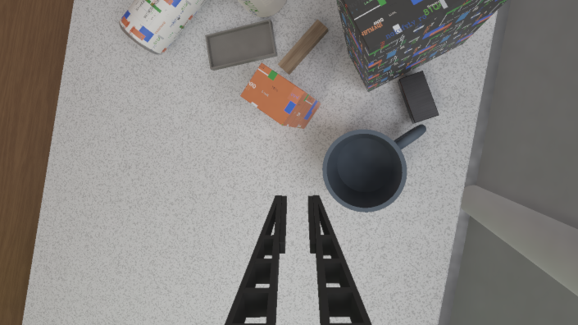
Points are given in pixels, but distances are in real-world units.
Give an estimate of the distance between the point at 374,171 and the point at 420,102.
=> 0.099m
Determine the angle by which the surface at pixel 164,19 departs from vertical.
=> 40°
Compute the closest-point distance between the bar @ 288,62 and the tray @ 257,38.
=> 0.012m
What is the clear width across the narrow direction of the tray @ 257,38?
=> 0.043m
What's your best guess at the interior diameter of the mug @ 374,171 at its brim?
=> 0.076m
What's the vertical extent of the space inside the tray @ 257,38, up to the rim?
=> 0.008m
